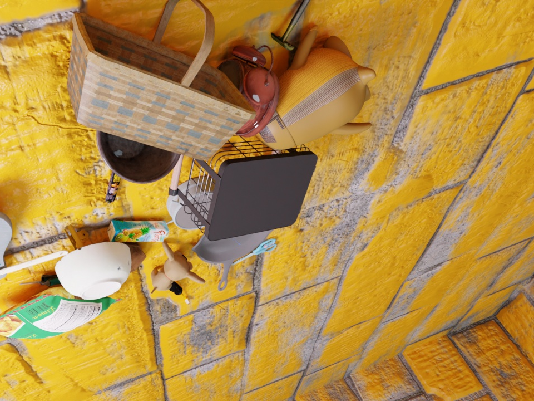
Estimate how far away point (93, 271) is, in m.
0.989
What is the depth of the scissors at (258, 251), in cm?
135.5
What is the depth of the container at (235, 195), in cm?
95.0
